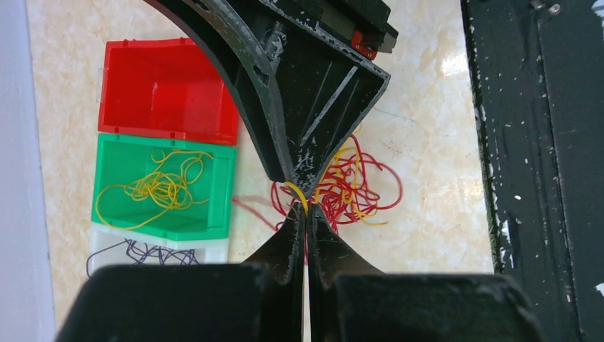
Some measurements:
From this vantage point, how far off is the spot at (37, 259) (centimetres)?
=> 56.2 cm.
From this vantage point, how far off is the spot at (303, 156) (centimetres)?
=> 15.6 cm.
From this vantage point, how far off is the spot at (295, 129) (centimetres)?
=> 14.6 cm.
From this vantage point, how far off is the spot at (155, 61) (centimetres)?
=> 42.3 cm.
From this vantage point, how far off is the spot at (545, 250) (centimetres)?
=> 31.8 cm.
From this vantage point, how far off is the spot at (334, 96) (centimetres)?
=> 14.8 cm.
